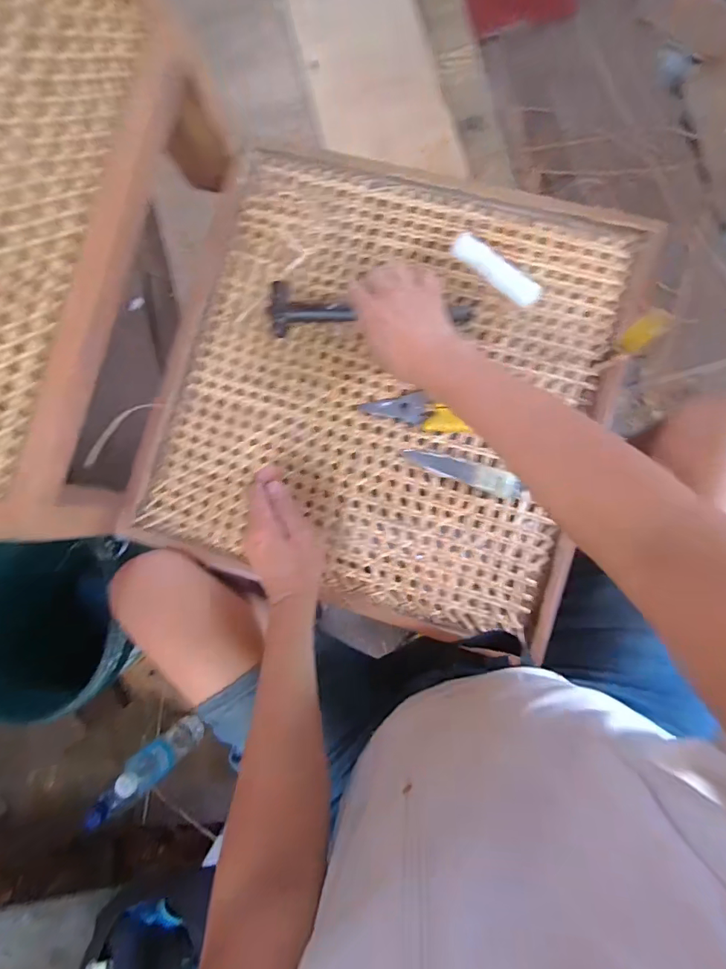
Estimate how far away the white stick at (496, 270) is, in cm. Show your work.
Endpoints: (455, 240), (537, 302)
Actual span ~ 10.8 cm
Apparent span = sqrt((537 - 455)**2 + (302 - 240)**2) = 103 px
Focal length ~ 470 px
Depth = focal length * actual span / apparent span = 470 * 10.8 / 103 = 49.3 cm
